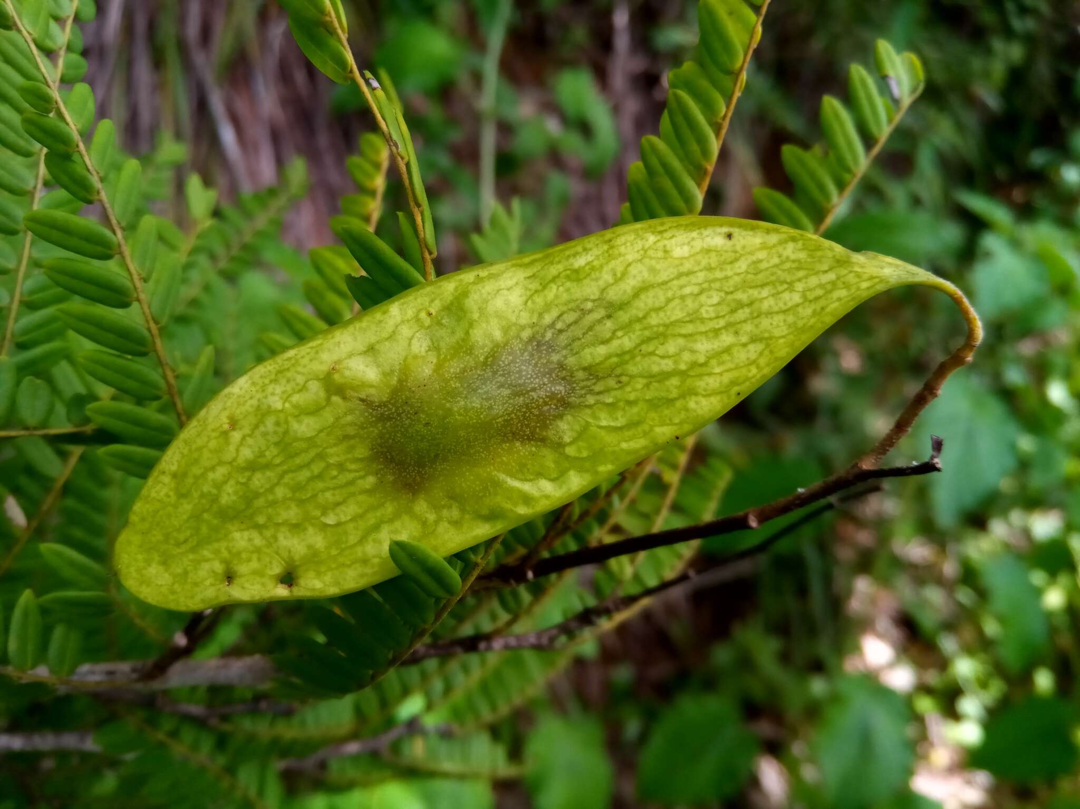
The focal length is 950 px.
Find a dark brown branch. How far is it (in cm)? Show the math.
Position in the image: (711, 526)
Endpoints: (474, 588), (937, 458)
Size in the image = sqrt((937 - 474)^2 + (588 - 458)^2) = 481 px
Real size: about 5.0 cm
Depth = focal length * real size / size in the image = 950 * 5.0 / 481 = 9.9 cm
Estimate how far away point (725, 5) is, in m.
0.10
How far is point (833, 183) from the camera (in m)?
0.12
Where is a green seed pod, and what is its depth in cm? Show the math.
Position in the image: (478, 405)
Endpoints: (115, 560), (918, 269)
Size in the image = sqrt((918 - 115)^2 + (560 - 269)^2) = 854 px
Real size: about 8.4 cm
Depth = focal length * real size / size in the image = 950 * 8.4 / 854 = 9.3 cm
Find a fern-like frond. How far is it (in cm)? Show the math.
Position in the image: (845, 142)
Endpoints: (782, 223), (912, 53)
Size in the image = sqrt((912 - 782)^2 + (223 - 53)^2) = 214 px
Real size: about 2.6 cm
Depth = focal length * real size / size in the image = 950 * 2.6 / 214 = 11.5 cm
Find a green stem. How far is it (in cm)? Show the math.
Position in the image: (389, 143)
Endpoints: (330, 16), (431, 279)
Size in the image = sqrt((431 - 330)^2 + (279 - 16)^2) = 282 px
Real size: about 2.8 cm
Depth = focal length * real size / size in the image = 950 * 2.8 / 282 = 9.4 cm
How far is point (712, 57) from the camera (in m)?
0.10
